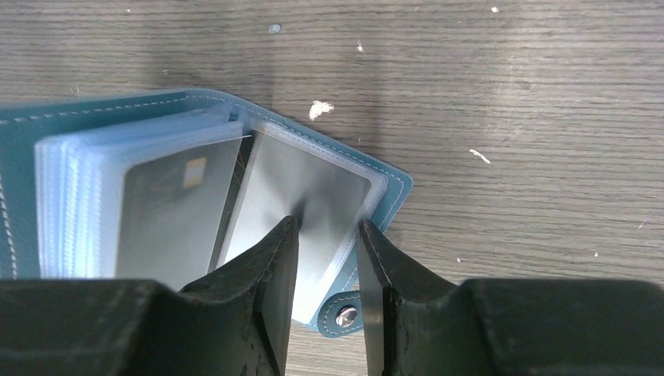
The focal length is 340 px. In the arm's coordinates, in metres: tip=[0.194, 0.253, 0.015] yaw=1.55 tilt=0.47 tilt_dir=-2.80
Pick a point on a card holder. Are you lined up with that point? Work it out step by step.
Card holder: at (30, 121)
Spot straight below the gripper: (328, 223)
Gap right in the picture ≈ -0.059 m
Gap up in the picture ≈ 0.060 m
Picture right, in the arm's axes = (cos(yaw), sin(yaw)) = (cos(1.55), sin(1.55)) = (0.021, 1.000)
Picture up, in the arm's axes = (-sin(yaw), cos(yaw)) = (-1.000, 0.021)
Move = gap right × picture right + gap up × picture up = -0.059 × (0.021, 1.000) + 0.060 × (-1.000, 0.021) = (-0.061, -0.058) m
Target = tip + move = (0.194, 0.253) + (-0.061, -0.058) = (0.133, 0.195) m
Distance to move = √((-0.061)² + (-0.058)²) = 0.084 m
Lined up (within 0.02 m)? 0.084 ≥ 0.02, so no
